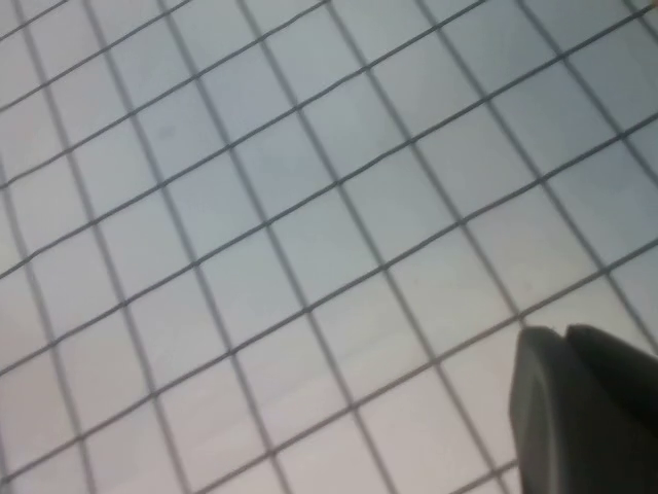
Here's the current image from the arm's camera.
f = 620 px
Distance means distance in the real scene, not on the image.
(1) Report the point-to-point distance between pixel <20, 150> and pixel <373, 417>. Tell me briefly.
Solution: ~264 millimeters
(2) From this vantage point, how far off is pixel <196, 447>? Tell me briefly.
Solution: It's roughly 296 millimeters from the lens.
(3) Pixel <20, 150> and pixel <373, 417>: which of them is farther from the lens? Tell me briefly.
Solution: Pixel <20, 150> lies farther out.
(4) What is the depth value of pixel <646, 336>? Tell me briefly.
Solution: Somewhere near 259 millimeters.
(5) Depth reading at pixel <135, 259>? Tell me briefly.
Solution: Depth: 336 millimeters.
(6) What depth does the camera see pixel <163, 313> at? Tell me briefly.
Solution: Roughly 322 millimeters.
(7) What's the distance from my viewpoint to pixel <350, 409>? Tell me briefly.
Solution: That's 285 millimeters.
